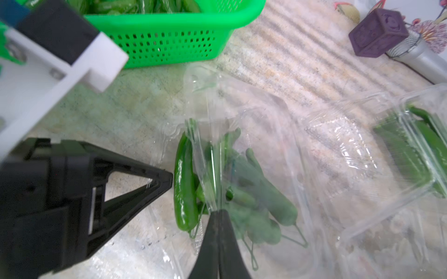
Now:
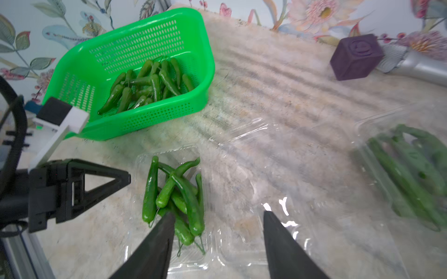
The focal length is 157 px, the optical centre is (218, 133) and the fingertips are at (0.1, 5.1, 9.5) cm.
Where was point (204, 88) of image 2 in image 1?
[249, 17]
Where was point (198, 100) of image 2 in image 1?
[224, 36]
